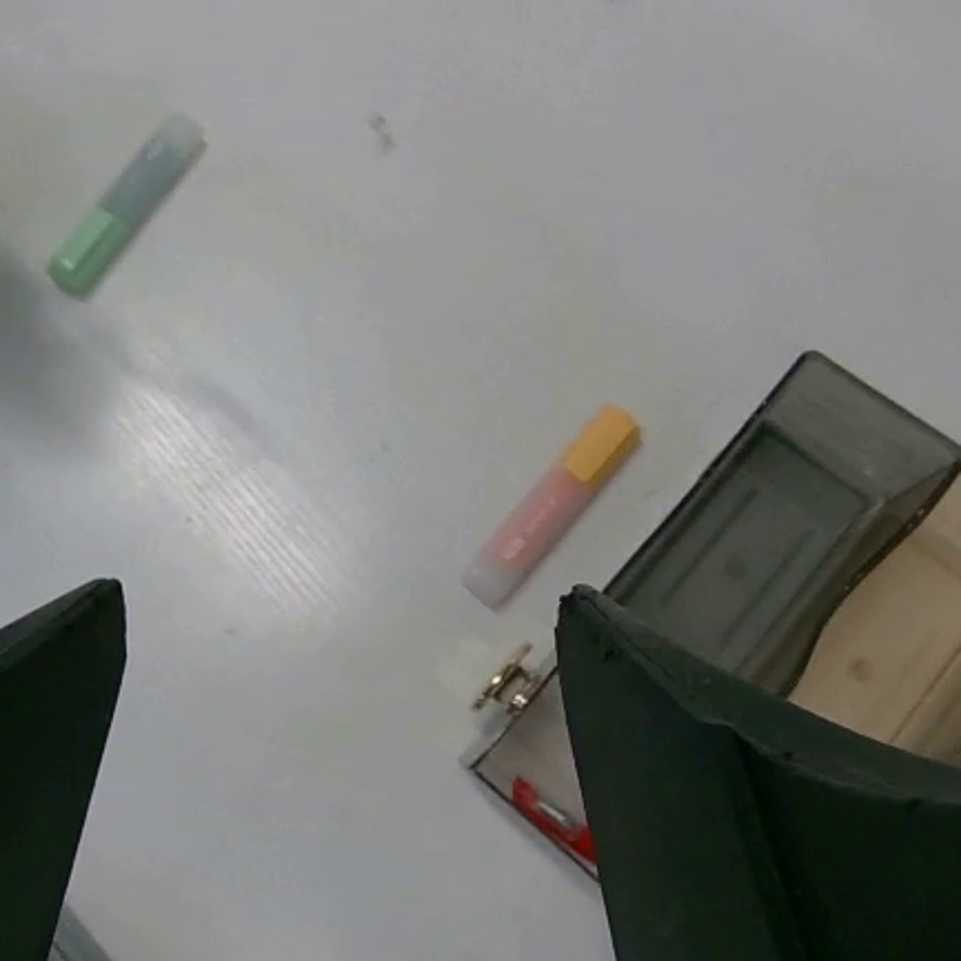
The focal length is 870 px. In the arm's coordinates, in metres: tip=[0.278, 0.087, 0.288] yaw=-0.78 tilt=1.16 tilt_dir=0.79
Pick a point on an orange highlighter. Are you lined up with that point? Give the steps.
Orange highlighter: at (553, 504)
Going straight down, the gripper lands at: (370, 697)
Error right in the picture ~ 0.089 m
Error up in the picture ~ 0.089 m
Picture right, in the arm's axes = (cos(yaw), sin(yaw)) = (cos(-0.78), sin(-0.78)) = (0.711, -0.703)
Picture up, in the arm's axes = (-sin(yaw), cos(yaw)) = (0.703, 0.711)
Move = error right * picture right + error up * picture up = 0.089 * (0.711, -0.703) + 0.089 * (0.703, 0.711) = (0.126, 0.001) m
Target = tip + move = (0.278, 0.087) + (0.126, 0.001) = (0.404, 0.088) m
Length of the move = sqrt(0.126**2 + 0.001**2) = 0.126 m
Lined up (within 0.02 m)? 0.126 >= 0.02, so no
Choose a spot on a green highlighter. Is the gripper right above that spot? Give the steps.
Green highlighter: at (125, 200)
Going straight down, the gripper lands at: (370, 697)
Error right in the picture ~ -0.135 m
Error up in the picture ~ 0.266 m
Picture right, in the arm's axes = (cos(yaw), sin(yaw)) = (cos(-0.78), sin(-0.78)) = (0.711, -0.703)
Picture up, in the arm's axes = (-sin(yaw), cos(yaw)) = (0.703, 0.711)
Move = error right * picture right + error up * picture up = -0.135 * (0.711, -0.703) + 0.266 * (0.703, 0.711) = (0.091, 0.284) m
Target = tip + move = (0.278, 0.087) + (0.091, 0.284) = (0.369, 0.371) m
Length of the move = sqrt(0.091**2 + 0.284**2) = 0.298 m
Lined up (within 0.02 m)? 0.298 >= 0.02, so no
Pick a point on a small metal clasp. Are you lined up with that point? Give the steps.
Small metal clasp: at (507, 680)
Going straight down, the gripper lands at: (370, 697)
Error right in the picture ~ 0.060 m
Error up in the picture ~ 0.005 m
Picture right, in the arm's axes = (cos(yaw), sin(yaw)) = (cos(-0.78), sin(-0.78)) = (0.711, -0.703)
Picture up, in the arm's axes = (-sin(yaw), cos(yaw)) = (0.703, 0.711)
Move = error right * picture right + error up * picture up = 0.060 * (0.711, -0.703) + 0.005 * (0.703, 0.711) = (0.046, -0.039) m
Target = tip + move = (0.278, 0.087) + (0.046, -0.039) = (0.324, 0.048) m
Length of the move = sqrt(0.046**2 + (-0.039)**2) = 0.060 m
Lined up (within 0.02 m)? 0.060 >= 0.02, so no
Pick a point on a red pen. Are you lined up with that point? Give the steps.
Red pen: at (551, 813)
Going straight down, the gripper lands at: (370, 697)
Error right in the picture ~ 0.082 m
Error up in the picture ~ -0.051 m
Picture right, in the arm's axes = (cos(yaw), sin(yaw)) = (cos(-0.78), sin(-0.78)) = (0.711, -0.703)
Picture up, in the arm's axes = (-sin(yaw), cos(yaw)) = (0.703, 0.711)
Move = error right * picture right + error up * picture up = 0.082 * (0.711, -0.703) + (-0.051) * (0.703, 0.711) = (0.022, -0.094) m
Target = tip + move = (0.278, 0.087) + (0.022, -0.094) = (0.300, -0.007) m
Length of the move = sqrt(0.022**2 + (-0.094)**2) = 0.097 m
Lined up (within 0.02 m)? 0.097 >= 0.02, so no
